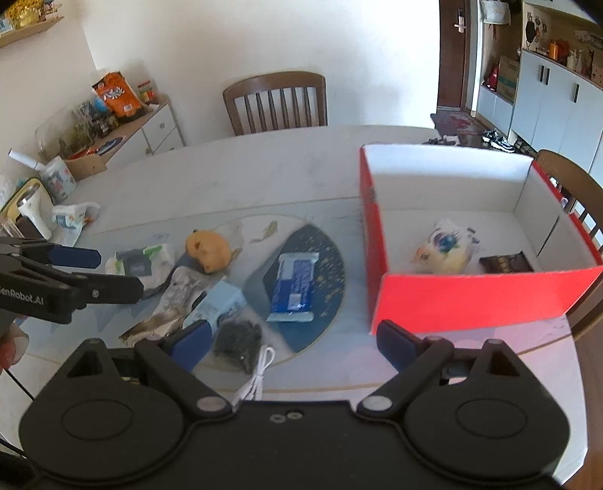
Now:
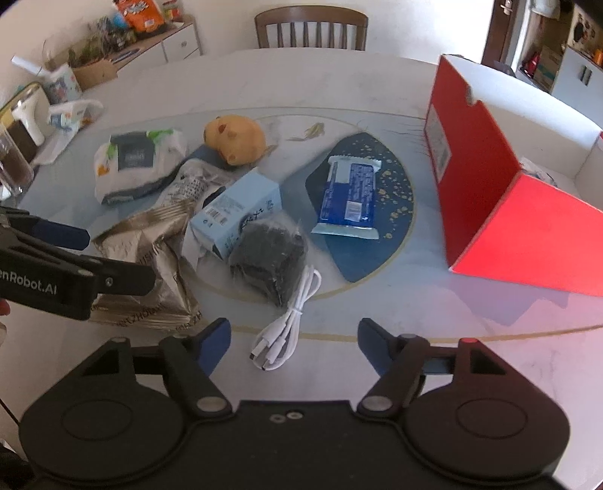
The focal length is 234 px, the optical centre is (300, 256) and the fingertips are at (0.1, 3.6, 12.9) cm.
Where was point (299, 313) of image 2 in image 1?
[261, 377]
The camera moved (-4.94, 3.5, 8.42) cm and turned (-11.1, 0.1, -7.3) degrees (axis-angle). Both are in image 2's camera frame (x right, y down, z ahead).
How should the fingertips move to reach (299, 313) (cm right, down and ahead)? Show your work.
Same point in image 1: (261, 377)
Lens distortion: too large to triangulate
Depth ≈ 14.2 cm
Right of the camera ≈ 0.0 cm
Down from the camera ≈ 3.6 cm
From the fingertips = (right, down, depth) - fingertips = (0.0, 3.6, 14.2) - (0.1, 3.6, 12.9) = (-0.1, 0.0, 1.3) cm
Between the fingers? maybe
